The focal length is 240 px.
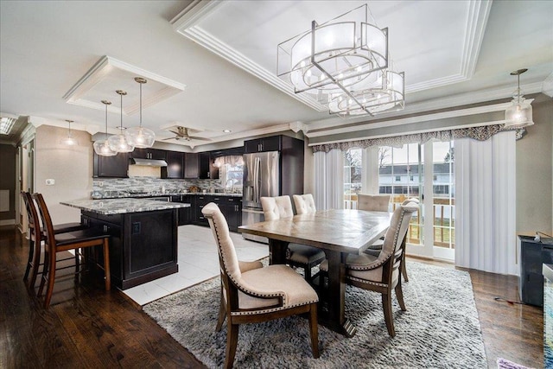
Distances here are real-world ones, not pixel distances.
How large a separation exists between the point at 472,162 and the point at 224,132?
4.93 metres

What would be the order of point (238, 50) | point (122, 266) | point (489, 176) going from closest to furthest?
1. point (238, 50)
2. point (122, 266)
3. point (489, 176)

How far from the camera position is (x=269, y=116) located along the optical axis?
4430 mm

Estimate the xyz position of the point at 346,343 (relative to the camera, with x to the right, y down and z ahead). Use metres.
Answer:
(0.52, 1.17, 1.74)

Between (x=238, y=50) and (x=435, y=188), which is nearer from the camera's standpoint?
(x=238, y=50)

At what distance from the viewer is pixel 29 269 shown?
298cm

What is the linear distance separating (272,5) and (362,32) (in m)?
0.70

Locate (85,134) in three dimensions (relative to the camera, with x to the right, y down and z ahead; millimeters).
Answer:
(-4156, -1093, 5148)

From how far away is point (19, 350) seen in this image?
1677 millimetres

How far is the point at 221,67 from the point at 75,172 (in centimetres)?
446

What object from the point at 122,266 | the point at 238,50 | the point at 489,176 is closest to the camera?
the point at 238,50

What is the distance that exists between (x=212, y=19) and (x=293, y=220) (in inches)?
76.6

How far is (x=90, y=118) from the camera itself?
467 cm

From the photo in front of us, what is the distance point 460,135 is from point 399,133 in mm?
795

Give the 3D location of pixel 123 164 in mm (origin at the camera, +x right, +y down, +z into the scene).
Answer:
(-3678, -477, 5660)

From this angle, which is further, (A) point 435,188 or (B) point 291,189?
(B) point 291,189

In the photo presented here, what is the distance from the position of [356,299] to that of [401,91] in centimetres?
206

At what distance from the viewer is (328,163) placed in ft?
15.1

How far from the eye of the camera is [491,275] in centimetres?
306

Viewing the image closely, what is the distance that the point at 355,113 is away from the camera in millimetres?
2480

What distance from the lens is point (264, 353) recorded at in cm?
164

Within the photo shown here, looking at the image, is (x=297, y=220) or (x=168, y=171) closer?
(x=297, y=220)

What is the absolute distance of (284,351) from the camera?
1.65 metres
